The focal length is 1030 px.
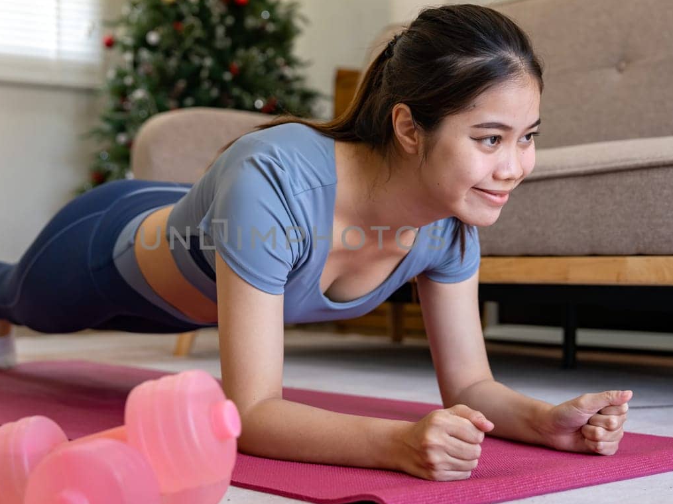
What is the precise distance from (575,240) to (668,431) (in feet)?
1.82

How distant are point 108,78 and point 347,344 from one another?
1.70m

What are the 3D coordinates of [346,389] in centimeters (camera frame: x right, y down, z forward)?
(2, 28, 210)

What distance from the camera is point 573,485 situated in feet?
3.63

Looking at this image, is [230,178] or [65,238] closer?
[230,178]

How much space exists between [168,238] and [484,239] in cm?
89

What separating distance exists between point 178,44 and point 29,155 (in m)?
0.88

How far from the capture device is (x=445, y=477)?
106 centimetres

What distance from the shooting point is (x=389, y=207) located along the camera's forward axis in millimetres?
1308

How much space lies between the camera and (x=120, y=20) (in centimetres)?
425

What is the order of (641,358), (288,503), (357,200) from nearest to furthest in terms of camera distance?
1. (288,503)
2. (357,200)
3. (641,358)

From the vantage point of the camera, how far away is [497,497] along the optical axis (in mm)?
1036

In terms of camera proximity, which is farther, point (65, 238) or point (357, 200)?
point (65, 238)

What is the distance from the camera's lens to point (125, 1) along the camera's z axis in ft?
15.2

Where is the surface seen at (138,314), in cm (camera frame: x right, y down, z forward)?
(-34, 11, 175)

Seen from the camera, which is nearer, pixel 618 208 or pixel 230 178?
pixel 230 178

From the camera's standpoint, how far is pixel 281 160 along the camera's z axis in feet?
4.06

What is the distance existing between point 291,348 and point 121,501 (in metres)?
2.55

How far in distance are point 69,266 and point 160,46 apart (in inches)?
99.6

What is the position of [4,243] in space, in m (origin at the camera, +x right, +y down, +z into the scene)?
(-1.42, -0.04, 4.38)

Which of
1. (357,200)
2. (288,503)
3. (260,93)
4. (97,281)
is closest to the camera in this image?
(288,503)

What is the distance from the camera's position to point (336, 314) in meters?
1.45

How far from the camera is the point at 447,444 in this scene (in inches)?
40.3
